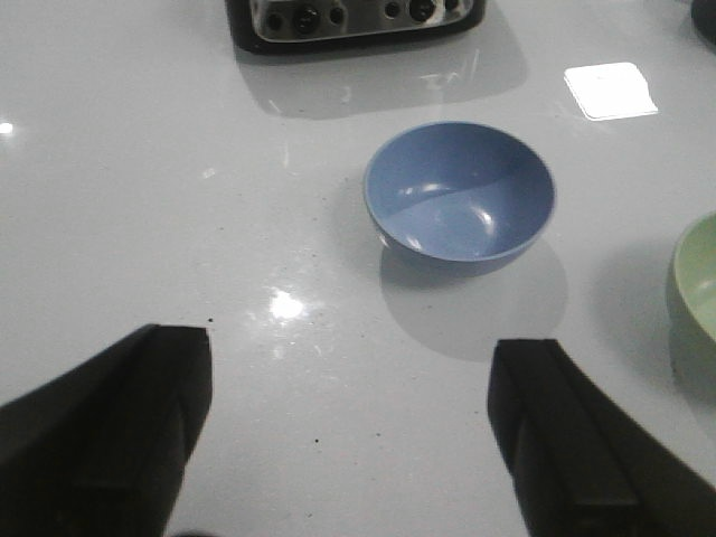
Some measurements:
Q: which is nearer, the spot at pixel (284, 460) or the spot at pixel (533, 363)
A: the spot at pixel (533, 363)
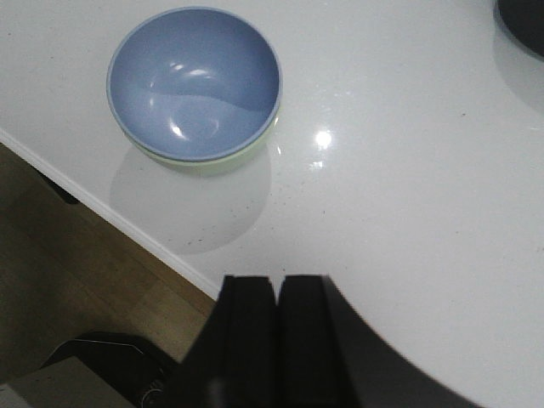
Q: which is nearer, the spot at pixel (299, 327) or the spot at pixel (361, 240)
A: the spot at pixel (299, 327)
